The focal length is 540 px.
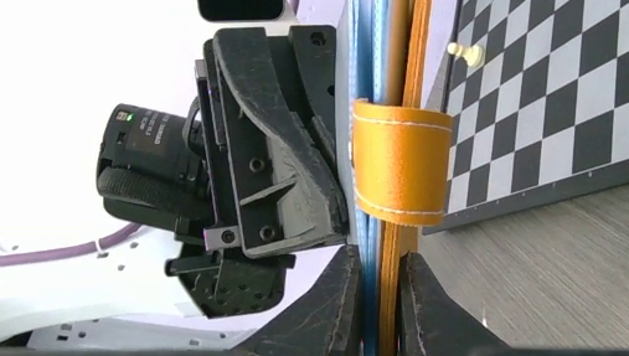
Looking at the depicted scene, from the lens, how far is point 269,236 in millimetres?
233

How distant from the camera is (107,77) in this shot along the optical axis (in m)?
0.71

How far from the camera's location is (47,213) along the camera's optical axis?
76.4 centimetres

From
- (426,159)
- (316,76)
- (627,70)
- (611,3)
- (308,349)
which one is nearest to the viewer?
(308,349)

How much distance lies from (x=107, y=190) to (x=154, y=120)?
4.6 centimetres

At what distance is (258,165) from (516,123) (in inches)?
10.19

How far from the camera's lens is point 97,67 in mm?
709

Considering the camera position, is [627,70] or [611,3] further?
[611,3]

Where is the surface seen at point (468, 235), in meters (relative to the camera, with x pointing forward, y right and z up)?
(0.491, 0.146, -0.054)

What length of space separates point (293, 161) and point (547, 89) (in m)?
0.27

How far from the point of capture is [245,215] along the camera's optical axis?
0.23 meters

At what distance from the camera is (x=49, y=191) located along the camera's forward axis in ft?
2.47

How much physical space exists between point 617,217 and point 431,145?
10.12 inches

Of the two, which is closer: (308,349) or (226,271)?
(308,349)

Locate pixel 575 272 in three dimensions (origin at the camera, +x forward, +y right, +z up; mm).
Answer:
(334, 173, -63)

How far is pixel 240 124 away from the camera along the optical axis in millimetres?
239

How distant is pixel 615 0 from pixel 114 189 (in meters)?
0.33

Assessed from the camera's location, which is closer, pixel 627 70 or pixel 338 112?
pixel 338 112

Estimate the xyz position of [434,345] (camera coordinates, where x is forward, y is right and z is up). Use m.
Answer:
(0.076, 0.018, -0.025)

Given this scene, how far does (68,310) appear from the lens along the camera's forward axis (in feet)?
1.31

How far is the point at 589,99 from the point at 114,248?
13.27 inches

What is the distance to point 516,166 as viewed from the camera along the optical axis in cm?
39.8

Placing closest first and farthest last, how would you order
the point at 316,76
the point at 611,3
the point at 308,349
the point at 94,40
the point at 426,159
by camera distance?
the point at 308,349 < the point at 426,159 < the point at 316,76 < the point at 611,3 < the point at 94,40
